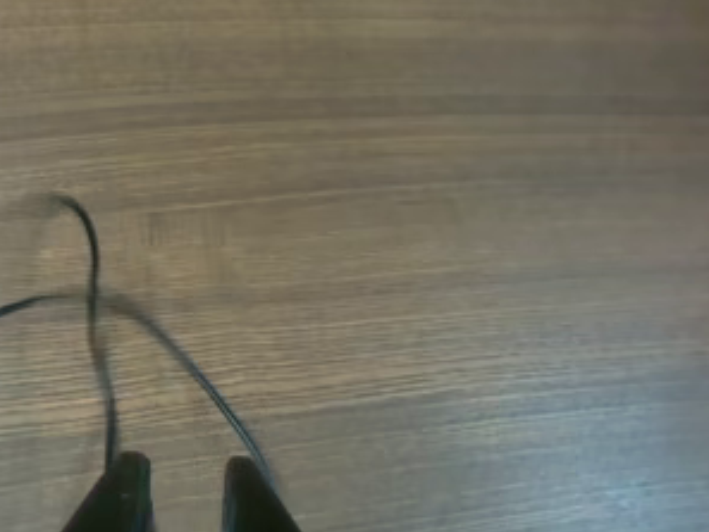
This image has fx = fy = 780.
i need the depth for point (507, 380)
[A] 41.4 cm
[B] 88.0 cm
A
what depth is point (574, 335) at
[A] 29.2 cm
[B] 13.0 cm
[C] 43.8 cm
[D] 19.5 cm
C
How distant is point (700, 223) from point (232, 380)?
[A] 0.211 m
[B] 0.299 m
B
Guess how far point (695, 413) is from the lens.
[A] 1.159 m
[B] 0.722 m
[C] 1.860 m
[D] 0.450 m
D
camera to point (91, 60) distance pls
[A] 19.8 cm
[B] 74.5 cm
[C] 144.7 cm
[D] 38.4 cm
D
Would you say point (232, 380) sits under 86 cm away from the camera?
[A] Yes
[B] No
A
